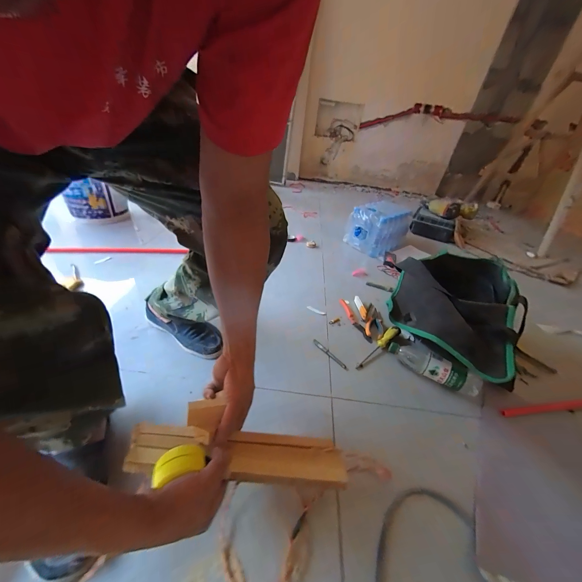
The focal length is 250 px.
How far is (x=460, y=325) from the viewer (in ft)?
1.799

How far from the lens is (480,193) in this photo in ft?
7.410

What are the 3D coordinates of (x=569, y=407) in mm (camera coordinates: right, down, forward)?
(720, 303, 657)

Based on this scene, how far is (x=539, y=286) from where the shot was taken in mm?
1208

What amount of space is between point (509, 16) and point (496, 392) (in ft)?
7.973

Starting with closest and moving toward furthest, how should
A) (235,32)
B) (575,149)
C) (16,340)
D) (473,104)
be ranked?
(235,32)
(16,340)
(575,149)
(473,104)

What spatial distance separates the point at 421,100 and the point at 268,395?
2.530 m

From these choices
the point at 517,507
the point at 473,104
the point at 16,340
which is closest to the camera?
the point at 16,340

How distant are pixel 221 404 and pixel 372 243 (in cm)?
111.0

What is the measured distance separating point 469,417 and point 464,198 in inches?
94.33

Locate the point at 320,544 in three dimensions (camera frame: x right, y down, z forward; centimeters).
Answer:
(4.7, 40.4, 40.4)

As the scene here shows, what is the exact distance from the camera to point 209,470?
0.327 meters

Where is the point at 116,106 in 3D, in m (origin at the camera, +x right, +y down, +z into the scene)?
(-0.145, -0.154, 0.212)

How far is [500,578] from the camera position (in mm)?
385

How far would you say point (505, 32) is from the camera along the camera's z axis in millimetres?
1729

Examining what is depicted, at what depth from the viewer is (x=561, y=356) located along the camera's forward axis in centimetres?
91.1

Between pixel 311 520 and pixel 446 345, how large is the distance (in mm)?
416

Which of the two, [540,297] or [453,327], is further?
[540,297]

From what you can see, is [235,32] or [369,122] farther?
[369,122]

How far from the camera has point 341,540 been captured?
408mm

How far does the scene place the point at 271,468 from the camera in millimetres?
400

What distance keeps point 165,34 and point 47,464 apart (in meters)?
0.351

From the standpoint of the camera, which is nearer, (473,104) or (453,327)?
(453,327)
